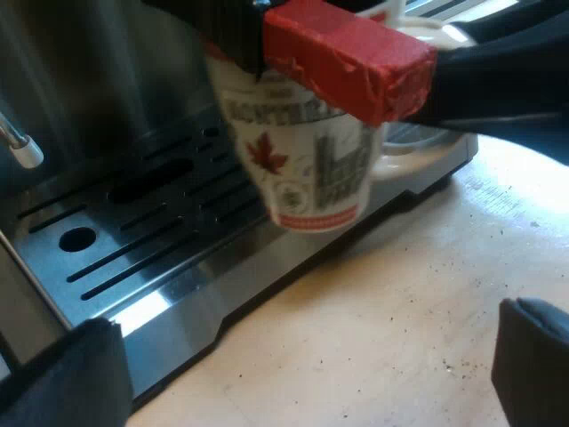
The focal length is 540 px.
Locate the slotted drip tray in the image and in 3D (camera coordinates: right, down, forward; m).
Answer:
(133, 240), at (-0.083, 0.007, 0.283)

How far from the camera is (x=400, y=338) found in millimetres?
296

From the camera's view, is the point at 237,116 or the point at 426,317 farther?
the point at 426,317

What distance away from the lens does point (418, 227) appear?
1.172 ft

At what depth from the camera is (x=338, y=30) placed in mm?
140

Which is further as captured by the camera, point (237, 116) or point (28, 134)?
point (28, 134)

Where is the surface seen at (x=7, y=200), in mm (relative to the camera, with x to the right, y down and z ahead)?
(-165, -15, 315)

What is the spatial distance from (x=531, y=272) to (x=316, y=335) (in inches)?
5.36

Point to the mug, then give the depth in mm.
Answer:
[302, 160], 206 mm

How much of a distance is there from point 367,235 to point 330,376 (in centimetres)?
10.7

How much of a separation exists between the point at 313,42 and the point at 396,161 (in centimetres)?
14.6

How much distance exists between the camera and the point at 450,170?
1.236 ft

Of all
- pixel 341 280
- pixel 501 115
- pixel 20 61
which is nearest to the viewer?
pixel 501 115

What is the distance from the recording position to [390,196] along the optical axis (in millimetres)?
342

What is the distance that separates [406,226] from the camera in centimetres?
35.9

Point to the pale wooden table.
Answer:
[382,320]

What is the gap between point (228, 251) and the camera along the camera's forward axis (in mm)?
278

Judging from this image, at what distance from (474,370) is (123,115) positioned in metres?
0.254

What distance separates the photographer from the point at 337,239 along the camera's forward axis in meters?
0.345

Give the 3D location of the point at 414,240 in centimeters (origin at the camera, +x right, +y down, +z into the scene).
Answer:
(7.9, 0.9, 34.9)
